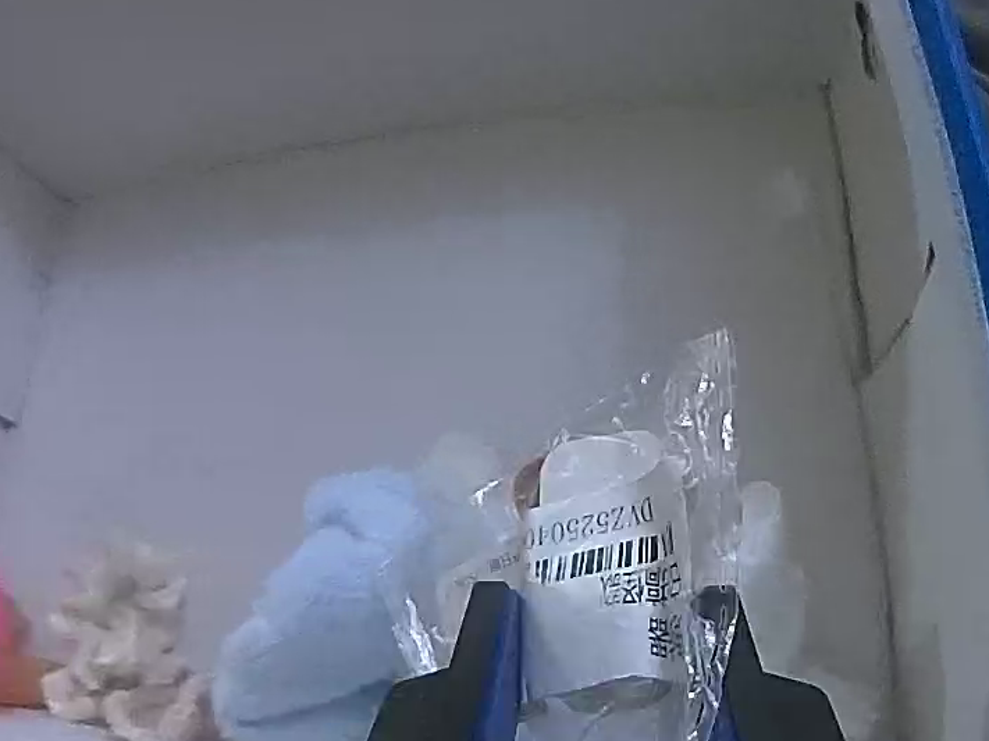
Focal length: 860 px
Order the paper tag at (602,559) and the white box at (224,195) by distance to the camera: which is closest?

The nearer one is the paper tag.

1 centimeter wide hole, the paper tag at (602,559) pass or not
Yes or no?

no

